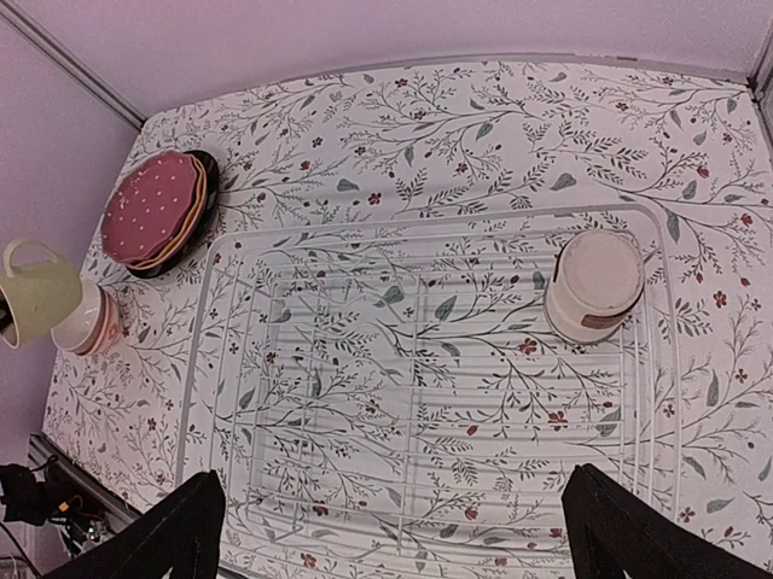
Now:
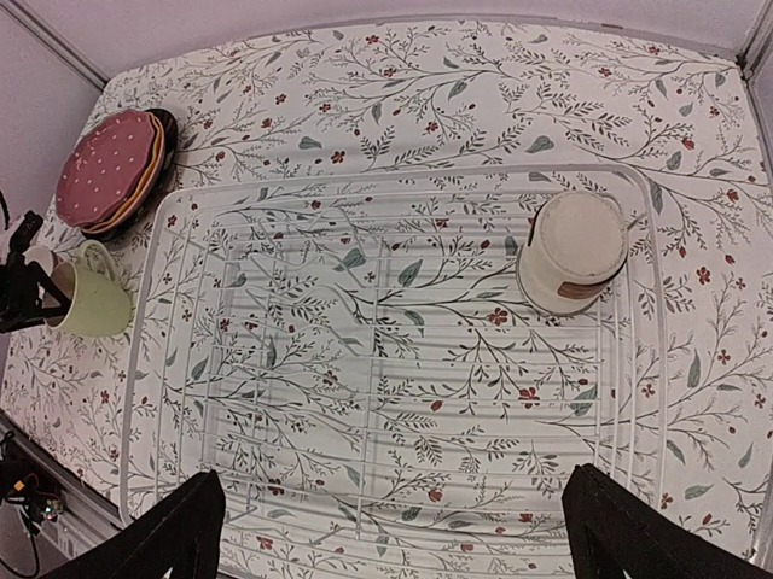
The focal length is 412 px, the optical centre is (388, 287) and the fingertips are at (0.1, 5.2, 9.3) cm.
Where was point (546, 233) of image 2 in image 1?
[568, 270]
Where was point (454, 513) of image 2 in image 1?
[489, 530]
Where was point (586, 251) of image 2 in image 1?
[605, 286]
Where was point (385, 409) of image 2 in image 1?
[425, 434]
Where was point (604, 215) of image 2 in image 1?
[621, 252]
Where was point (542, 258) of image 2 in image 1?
[566, 293]
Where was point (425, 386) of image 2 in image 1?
[461, 412]
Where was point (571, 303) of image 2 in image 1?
[595, 332]
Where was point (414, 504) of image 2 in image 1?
[452, 522]
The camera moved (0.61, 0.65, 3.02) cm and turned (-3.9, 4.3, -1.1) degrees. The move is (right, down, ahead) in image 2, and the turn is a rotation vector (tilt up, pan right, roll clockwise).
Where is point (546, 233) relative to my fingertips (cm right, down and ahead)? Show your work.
Same point in image 1: (568, 270)
Lens distortion: too large to triangulate
Estimated depth ≈ 24.7 cm
Right of the camera ≈ 10.0 cm
Down from the camera ≈ -3.4 cm
Offset = (right, down, depth) − fingertips = (10.0, -3.4, 24.7) − (0.1, 5.2, 9.3) = (9.9, -8.6, 15.4) cm
Is that point where the fingertips would close? no
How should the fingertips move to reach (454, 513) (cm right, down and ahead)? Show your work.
Same point in image 1: (489, 530)
Lens distortion: too large to triangulate
Estimated depth ≈ 31.4 cm
Right of the camera ≈ 5.7 cm
Down from the camera ≈ 19.4 cm
Offset = (right, down, depth) − fingertips = (5.7, 19.4, 31.4) − (0.1, 5.2, 9.3) = (5.6, 14.2, 22.1) cm
Is that point where the fingertips would close? no
